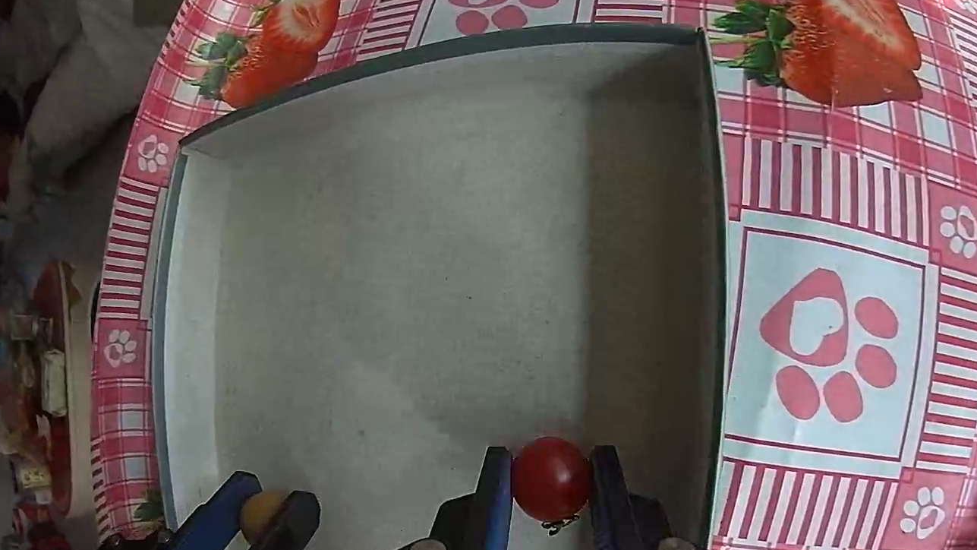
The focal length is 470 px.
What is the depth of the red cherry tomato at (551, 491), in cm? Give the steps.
True span ≈ 2.4 cm
Opposite edges: (551, 436), (551, 526)
Apparent span = 526 - 436 = 90 px
Depth = focal length · true span / apparent span = 470 · 2.4 / 90 = 12.5 cm
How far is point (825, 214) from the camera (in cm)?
12.0
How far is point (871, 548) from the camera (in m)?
0.114
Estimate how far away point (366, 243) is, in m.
0.155
